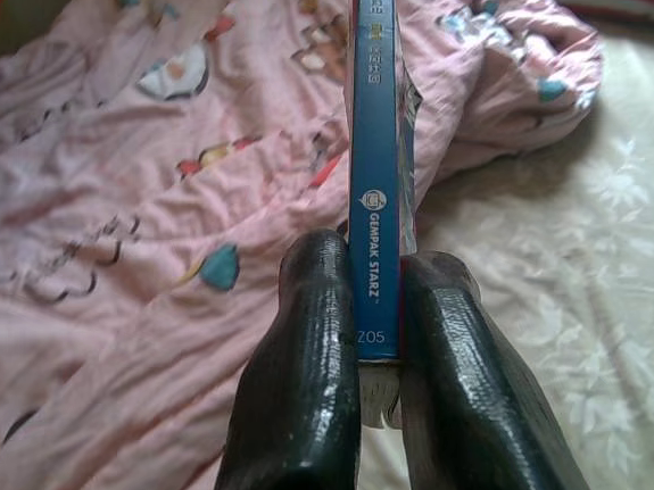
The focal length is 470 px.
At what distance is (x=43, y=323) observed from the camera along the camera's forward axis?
1.193 feet

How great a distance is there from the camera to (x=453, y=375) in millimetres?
60

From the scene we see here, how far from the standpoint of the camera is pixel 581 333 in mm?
426

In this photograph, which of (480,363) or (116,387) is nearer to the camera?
(480,363)

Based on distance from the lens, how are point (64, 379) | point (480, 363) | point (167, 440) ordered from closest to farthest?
point (480, 363), point (167, 440), point (64, 379)

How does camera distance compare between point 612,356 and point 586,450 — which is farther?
point 612,356

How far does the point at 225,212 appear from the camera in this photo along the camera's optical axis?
45.6cm

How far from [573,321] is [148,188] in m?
0.46

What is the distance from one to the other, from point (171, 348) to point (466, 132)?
404mm

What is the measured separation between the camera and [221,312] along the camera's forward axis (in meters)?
0.36

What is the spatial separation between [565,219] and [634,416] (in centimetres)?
23.2

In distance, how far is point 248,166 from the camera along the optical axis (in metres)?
0.50

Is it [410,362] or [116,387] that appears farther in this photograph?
[116,387]

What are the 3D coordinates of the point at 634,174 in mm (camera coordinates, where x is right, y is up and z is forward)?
(402, 92, 582)

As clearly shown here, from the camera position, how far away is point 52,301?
1.249 ft

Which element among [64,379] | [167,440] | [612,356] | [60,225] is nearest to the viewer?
[167,440]

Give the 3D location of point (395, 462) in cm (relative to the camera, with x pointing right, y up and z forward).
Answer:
(5.1, -16.4, 34.5)

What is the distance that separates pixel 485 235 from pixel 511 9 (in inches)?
20.93

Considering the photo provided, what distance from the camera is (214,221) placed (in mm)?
449

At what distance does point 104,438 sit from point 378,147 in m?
0.29

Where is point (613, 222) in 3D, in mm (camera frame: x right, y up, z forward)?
(337, 27, 526)

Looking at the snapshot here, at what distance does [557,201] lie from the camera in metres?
0.55

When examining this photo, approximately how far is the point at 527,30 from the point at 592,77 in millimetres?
189
